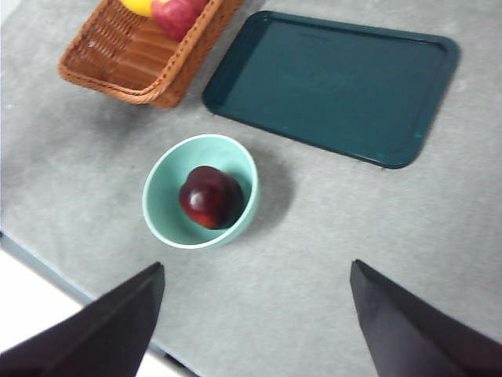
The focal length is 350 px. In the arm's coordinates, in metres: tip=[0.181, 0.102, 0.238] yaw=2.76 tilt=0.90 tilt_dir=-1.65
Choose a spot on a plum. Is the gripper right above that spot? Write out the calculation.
Plum: at (210, 197)
Where the gripper would land: (343, 332)
Error right in the picture ≈ -0.101 m
Error up in the picture ≈ 0.111 m
Picture right, in the arm's axes = (cos(yaw), sin(yaw)) = (cos(2.76), sin(2.76)) = (-0.928, 0.372)
Picture up, in the arm's axes = (-sin(yaw), cos(yaw)) = (-0.372, -0.928)
Move = error right · picture right + error up · picture up = -0.101 · (-0.928, 0.372) + 0.111 · (-0.372, -0.928) = (0.052, -0.141) m
Goal = tip + move = (0.181, 0.102) + (0.052, -0.141) = (0.233, -0.039) m
Distance to move = √(0.052² + (-0.141)²) = 0.150 m
Lined up (within 0.02 m)? 0.150 ≥ 0.02, so no
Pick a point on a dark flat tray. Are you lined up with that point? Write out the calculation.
Dark flat tray: at (337, 82)
Where the gripper would land: (343, 332)
Error right in the picture ≈ 0.023 m
Error up in the picture ≈ 0.262 m
Picture right, in the arm's axes = (cos(yaw), sin(yaw)) = (cos(2.76), sin(2.76)) = (-0.928, 0.372)
Picture up, in the arm's axes = (-sin(yaw), cos(yaw)) = (-0.372, -0.928)
Move = error right · picture right + error up · picture up = 0.023 · (-0.928, 0.372) + 0.262 · (-0.372, -0.928) = (-0.119, -0.235) m
Goal = tip + move = (0.181, 0.102) + (-0.119, -0.235) = (0.062, -0.133) m
Distance to move = √((-0.119)² + (-0.235)²) = 0.263 m
Lined up (within 0.02 m)? 0.263 ≥ 0.02, so no
